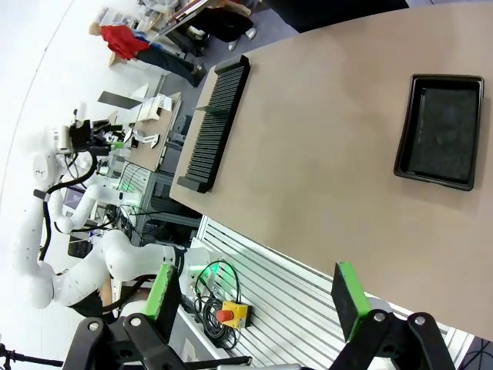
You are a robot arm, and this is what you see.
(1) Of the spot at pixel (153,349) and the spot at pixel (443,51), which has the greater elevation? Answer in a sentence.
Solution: The spot at pixel (153,349) is higher.
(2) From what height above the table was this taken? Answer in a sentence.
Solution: It's 44.4 cm up.
